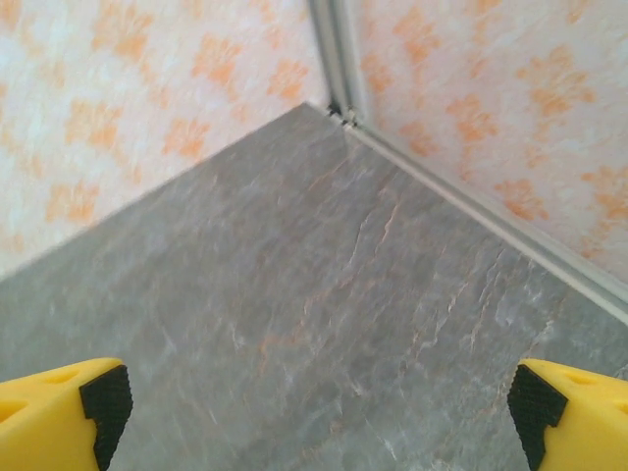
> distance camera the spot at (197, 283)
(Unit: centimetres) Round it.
approx. 35 centimetres
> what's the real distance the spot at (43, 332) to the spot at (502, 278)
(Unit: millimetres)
approx. 410 millimetres
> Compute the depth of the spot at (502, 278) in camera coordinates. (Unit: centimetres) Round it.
approx. 29 centimetres
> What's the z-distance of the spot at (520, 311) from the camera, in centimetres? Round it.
approx. 27 centimetres
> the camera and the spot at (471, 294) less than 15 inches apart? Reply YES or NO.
YES
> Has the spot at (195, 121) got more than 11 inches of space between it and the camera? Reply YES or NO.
YES
